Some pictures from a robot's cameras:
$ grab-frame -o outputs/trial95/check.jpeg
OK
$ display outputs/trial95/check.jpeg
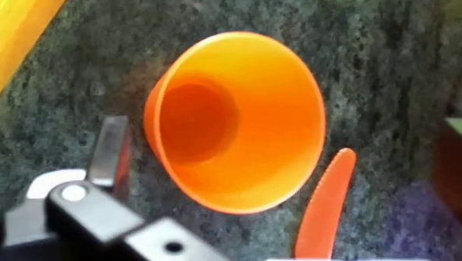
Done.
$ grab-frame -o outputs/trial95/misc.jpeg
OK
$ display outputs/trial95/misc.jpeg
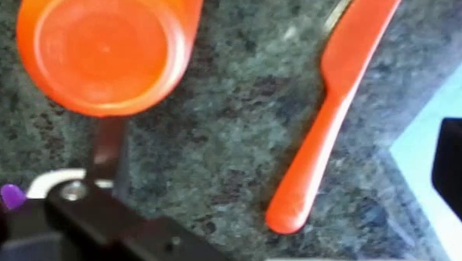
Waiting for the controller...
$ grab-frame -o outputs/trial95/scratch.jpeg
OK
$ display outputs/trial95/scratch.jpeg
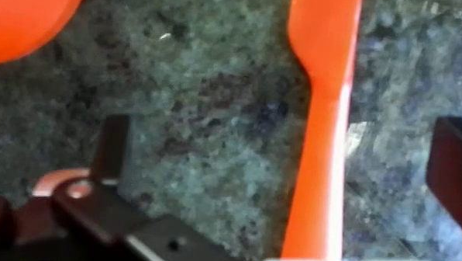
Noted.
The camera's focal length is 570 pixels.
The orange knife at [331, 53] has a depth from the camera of 189 millimetres.
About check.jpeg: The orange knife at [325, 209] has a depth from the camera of 351 millimetres.
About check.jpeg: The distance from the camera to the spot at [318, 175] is 351 millimetres.
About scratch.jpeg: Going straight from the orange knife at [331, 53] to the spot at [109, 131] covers 82 millimetres.
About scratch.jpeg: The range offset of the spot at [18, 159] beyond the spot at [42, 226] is 77 millimetres.
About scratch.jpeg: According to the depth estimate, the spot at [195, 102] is 191 millimetres from the camera.
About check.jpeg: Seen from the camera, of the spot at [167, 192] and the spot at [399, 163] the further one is the spot at [399, 163].
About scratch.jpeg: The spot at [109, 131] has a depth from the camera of 142 millimetres.
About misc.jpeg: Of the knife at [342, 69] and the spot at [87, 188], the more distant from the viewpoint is the knife at [342, 69].
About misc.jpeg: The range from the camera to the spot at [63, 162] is 306 millimetres.
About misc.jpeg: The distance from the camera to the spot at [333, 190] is 332 millimetres.
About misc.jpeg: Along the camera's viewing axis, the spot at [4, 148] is 298 millimetres out.
